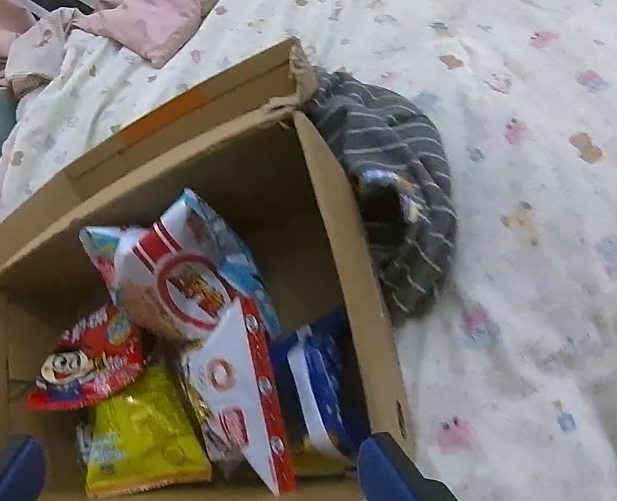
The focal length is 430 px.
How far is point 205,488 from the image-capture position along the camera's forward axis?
233 millimetres

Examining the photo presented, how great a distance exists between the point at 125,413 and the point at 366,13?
482 mm

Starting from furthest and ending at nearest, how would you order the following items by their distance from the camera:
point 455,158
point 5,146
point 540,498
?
point 5,146
point 455,158
point 540,498

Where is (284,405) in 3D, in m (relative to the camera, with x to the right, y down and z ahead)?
(-0.011, 0.082, 0.220)

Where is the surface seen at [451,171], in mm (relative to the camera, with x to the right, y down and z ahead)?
(107, -60, 302)

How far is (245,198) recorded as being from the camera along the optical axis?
269 millimetres

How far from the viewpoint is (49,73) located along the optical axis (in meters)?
0.68

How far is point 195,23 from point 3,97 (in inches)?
16.90

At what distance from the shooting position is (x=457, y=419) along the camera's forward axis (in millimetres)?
223

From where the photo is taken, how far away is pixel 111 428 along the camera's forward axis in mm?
239

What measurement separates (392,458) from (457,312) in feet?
0.58

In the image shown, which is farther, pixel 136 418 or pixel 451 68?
pixel 451 68

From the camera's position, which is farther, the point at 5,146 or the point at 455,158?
the point at 5,146

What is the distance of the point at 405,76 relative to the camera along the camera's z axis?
375mm

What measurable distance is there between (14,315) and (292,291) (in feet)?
0.76

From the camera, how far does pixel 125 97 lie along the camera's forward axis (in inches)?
25.08

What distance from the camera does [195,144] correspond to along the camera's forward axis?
9.12 inches

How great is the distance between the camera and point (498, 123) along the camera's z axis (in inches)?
11.74

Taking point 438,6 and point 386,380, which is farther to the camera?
point 438,6

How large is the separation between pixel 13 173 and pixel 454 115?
0.56m

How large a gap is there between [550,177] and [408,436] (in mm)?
192

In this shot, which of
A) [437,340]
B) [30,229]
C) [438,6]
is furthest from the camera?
[438,6]

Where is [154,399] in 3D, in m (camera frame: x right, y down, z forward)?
(-0.100, 0.098, 0.258)
